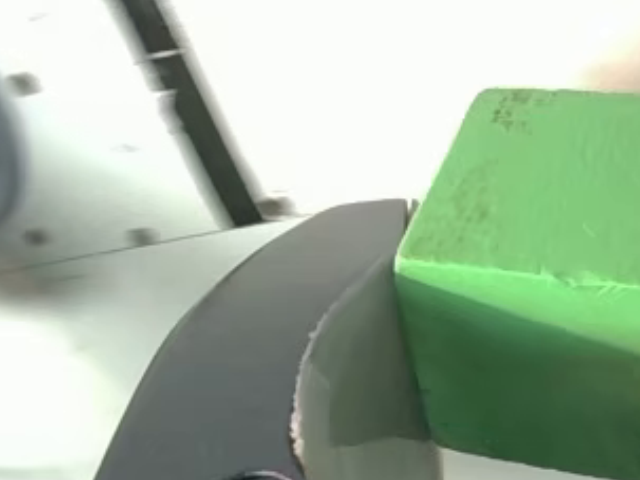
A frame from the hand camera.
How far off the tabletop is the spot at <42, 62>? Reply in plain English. It's 0.0 cm up.
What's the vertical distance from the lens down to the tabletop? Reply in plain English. It's 24.7 cm up.
